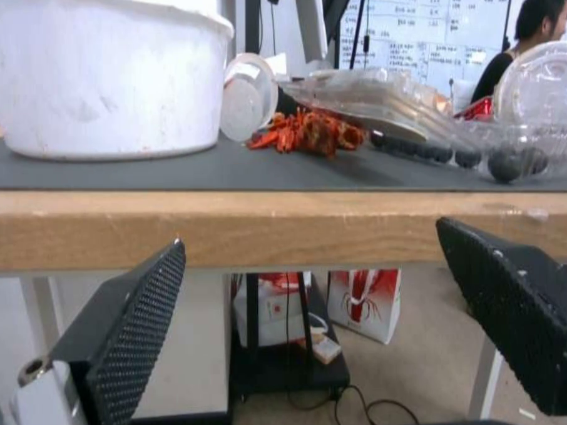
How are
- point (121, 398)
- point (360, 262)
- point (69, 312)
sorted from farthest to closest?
point (69, 312)
point (360, 262)
point (121, 398)

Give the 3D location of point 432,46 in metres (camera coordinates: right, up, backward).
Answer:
(1.265, 1.059, -2.563)

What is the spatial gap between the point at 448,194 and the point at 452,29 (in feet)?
9.666

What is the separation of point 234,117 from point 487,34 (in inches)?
119.89

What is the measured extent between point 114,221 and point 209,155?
0.146 metres

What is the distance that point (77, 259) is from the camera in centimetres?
14.2

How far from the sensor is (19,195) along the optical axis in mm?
159

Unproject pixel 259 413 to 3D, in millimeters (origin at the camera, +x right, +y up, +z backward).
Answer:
(-80, -509, -1019)

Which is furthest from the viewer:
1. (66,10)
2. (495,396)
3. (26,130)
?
(495,396)

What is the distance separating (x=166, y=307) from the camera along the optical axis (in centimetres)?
10.0

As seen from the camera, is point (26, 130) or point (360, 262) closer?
point (360, 262)

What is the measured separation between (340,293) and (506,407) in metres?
0.668

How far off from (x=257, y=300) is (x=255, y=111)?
736 mm

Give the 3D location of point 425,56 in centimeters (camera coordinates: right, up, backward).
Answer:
(121.2, 99.9, -257.6)

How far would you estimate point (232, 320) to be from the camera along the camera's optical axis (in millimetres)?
1153

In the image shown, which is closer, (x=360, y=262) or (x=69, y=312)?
(x=360, y=262)

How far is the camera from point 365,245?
0.155m

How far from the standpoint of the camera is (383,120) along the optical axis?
19.3cm

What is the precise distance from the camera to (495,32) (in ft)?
8.455

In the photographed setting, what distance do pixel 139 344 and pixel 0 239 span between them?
0.106 m

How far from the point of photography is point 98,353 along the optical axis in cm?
6.7

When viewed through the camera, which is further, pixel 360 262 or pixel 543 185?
pixel 543 185

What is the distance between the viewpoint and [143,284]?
0.087 metres
